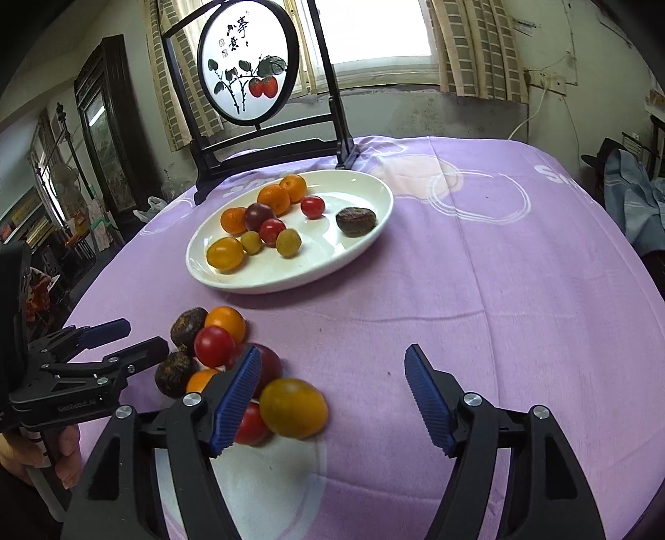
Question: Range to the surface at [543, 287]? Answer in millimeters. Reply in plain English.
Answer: Somewhere near 171 mm.

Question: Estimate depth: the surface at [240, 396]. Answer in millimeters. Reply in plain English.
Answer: I'd say 90 mm.

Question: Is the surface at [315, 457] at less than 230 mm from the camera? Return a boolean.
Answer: true

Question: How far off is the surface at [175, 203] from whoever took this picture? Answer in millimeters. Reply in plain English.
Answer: 520 mm or so.

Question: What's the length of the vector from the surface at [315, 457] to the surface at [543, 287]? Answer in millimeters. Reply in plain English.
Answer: It's about 226 mm.

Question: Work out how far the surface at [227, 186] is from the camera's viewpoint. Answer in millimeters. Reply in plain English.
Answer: It's 527 mm away.

